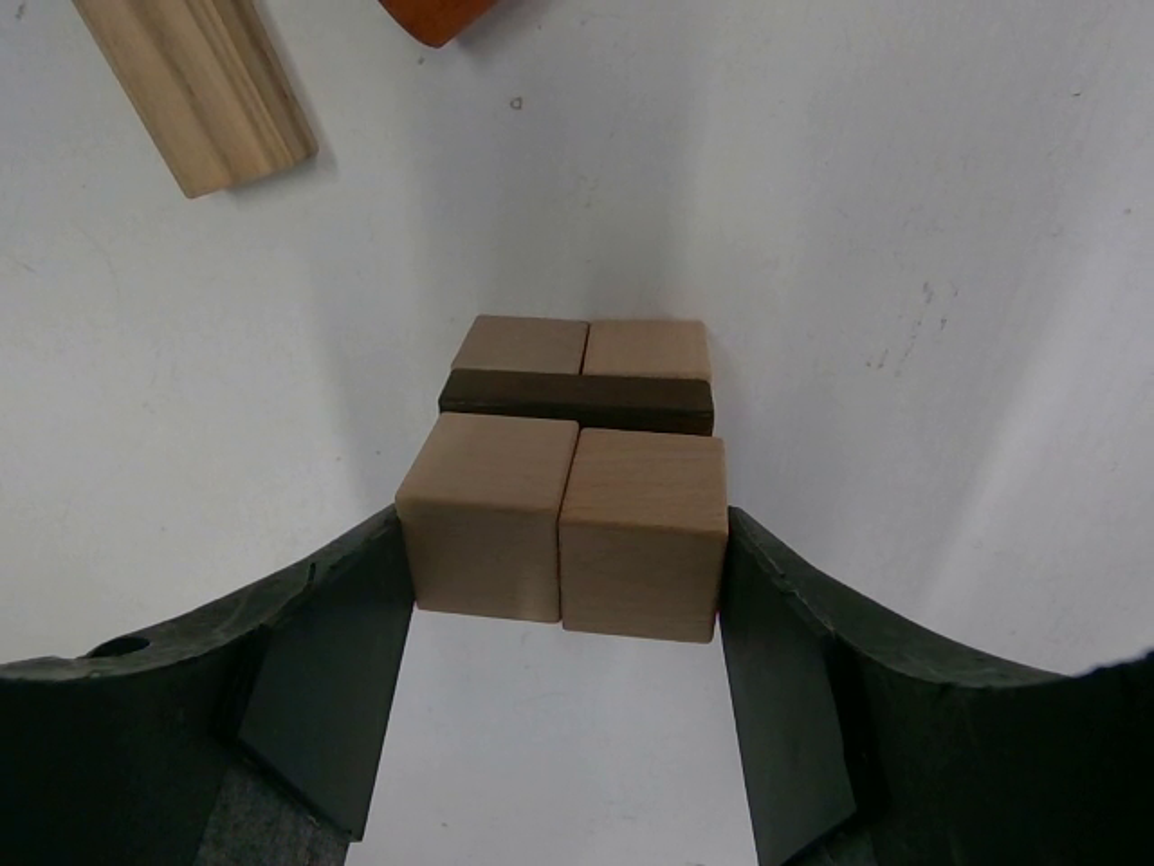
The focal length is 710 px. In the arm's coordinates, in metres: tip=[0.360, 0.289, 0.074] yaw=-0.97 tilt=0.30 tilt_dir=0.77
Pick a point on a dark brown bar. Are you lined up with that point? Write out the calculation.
Dark brown bar: at (595, 401)
Going straight down, the gripper lands at: (566, 516)
Error right in the picture ≈ 0.005 m
Error up in the picture ≈ 0.020 m
Picture right, in the arm's axes = (cos(yaw), sin(yaw)) = (cos(-0.97), sin(-0.97)) = (0.565, -0.825)
Picture up, in the arm's axes = (-sin(yaw), cos(yaw)) = (0.825, 0.565)
Move = error right · picture right + error up · picture up = 0.005 · (0.565, -0.825) + 0.020 · (0.825, 0.565) = (0.019, 0.007) m
Goal = tip + move = (0.360, 0.289) + (0.019, 0.007) = (0.379, 0.296) m
Length of the move = √(0.019² + 0.007²) = 0.02025 m
Lined up (within 0.02 m)? 0.02025 ≥ 0.02, so no
